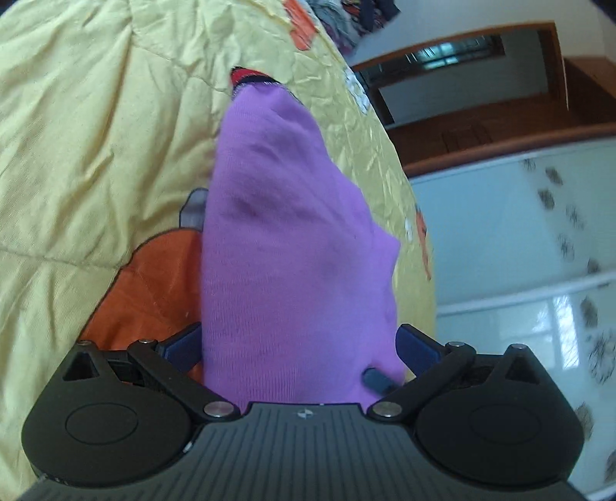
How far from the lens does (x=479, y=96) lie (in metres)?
2.89

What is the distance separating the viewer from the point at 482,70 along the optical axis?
8.402 feet

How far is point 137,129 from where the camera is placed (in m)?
0.12

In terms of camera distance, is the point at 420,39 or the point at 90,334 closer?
the point at 90,334

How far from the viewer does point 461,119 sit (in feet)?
6.77

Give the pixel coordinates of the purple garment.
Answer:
(293, 239)

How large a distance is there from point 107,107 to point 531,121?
2.67 m

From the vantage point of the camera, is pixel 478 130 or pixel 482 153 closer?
pixel 482 153

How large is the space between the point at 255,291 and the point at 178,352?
0.170 feet

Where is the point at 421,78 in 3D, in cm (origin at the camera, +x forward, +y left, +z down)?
(304.7, -156.0, -240.1)

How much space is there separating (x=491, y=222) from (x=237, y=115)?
1235 mm

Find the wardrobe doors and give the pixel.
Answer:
(512, 239)

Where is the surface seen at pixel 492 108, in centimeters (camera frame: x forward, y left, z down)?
(193.4, -172.2, -137.1)

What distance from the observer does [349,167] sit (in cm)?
35.6

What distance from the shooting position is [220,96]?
0.574ft

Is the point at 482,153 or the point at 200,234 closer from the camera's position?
the point at 200,234

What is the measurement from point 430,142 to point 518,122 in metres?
0.84

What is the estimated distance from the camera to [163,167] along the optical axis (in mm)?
132

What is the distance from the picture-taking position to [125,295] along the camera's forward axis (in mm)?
109
